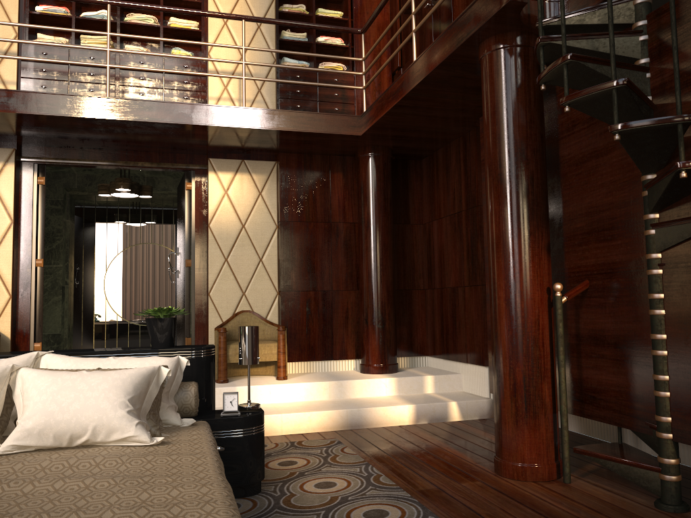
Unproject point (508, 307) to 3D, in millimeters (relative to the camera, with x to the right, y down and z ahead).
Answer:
(799, 236, 2933)

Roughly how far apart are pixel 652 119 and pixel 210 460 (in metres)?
1.91

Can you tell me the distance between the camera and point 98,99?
4244mm

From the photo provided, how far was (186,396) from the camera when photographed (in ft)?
8.66

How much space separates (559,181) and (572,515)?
1.63m

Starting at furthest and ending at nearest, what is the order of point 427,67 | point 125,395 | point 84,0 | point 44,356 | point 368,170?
point 368,170
point 84,0
point 427,67
point 44,356
point 125,395

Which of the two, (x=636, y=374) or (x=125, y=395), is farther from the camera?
(x=636, y=374)

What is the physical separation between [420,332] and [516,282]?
2637mm

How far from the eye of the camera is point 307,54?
4.76 meters

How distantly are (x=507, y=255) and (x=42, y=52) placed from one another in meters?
4.18

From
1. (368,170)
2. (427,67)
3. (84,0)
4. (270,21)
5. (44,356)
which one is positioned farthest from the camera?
(368,170)

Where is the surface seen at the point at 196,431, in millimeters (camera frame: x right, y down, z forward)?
(-568, 658, 2285)

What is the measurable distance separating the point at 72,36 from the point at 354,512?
456 cm

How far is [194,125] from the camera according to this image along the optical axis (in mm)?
4445

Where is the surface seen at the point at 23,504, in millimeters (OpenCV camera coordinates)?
(-783, 597, 1457)

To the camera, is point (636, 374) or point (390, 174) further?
point (390, 174)

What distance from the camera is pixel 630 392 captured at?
2639mm

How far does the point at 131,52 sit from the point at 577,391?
12.3ft

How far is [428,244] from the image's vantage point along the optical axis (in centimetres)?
546

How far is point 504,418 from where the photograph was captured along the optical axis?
2927 mm

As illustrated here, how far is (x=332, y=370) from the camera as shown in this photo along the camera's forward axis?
5.25 m

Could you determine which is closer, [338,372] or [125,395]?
[125,395]

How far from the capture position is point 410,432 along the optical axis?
4.00m
